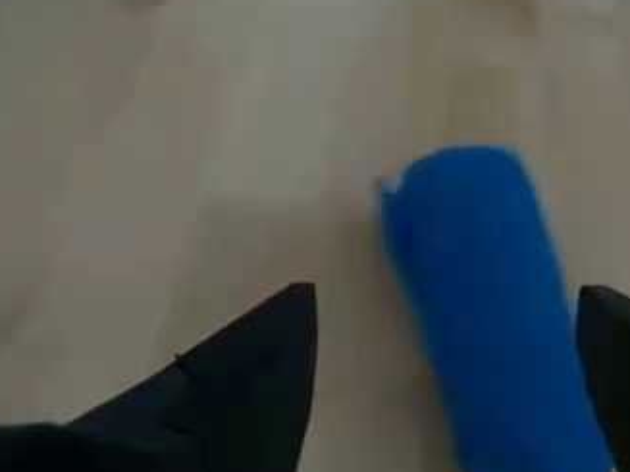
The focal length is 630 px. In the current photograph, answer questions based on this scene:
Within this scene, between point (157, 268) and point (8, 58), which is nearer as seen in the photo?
point (157, 268)

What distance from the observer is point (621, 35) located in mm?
282

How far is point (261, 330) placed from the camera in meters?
0.085

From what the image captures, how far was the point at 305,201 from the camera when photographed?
23.2 centimetres

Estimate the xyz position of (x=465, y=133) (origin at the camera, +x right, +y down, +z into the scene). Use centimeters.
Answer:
(6.2, -4.2, 24.9)

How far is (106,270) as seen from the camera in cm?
21.6

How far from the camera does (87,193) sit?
230 mm

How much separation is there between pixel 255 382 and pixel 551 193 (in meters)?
0.193

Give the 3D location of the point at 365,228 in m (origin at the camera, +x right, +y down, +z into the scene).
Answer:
(0.019, -0.003, 0.226)

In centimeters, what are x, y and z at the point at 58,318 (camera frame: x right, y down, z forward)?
(-7.9, 2.6, 20.7)

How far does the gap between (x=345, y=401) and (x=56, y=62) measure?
0.178 metres

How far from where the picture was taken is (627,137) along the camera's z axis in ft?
0.823

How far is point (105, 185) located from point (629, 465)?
196mm

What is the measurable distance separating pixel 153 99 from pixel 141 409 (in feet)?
0.677

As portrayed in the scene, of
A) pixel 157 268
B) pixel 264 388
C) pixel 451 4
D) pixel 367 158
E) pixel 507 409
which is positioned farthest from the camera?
pixel 451 4

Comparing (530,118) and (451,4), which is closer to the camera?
(530,118)

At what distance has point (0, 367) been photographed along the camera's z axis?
0.654 feet

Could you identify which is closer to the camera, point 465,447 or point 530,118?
point 465,447

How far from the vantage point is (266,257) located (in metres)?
0.219

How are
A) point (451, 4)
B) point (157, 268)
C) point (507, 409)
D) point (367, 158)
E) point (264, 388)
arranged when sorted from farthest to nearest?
1. point (451, 4)
2. point (367, 158)
3. point (157, 268)
4. point (507, 409)
5. point (264, 388)

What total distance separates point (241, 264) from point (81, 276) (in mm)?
51

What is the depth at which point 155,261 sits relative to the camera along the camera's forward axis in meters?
0.218

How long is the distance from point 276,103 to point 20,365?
129 mm
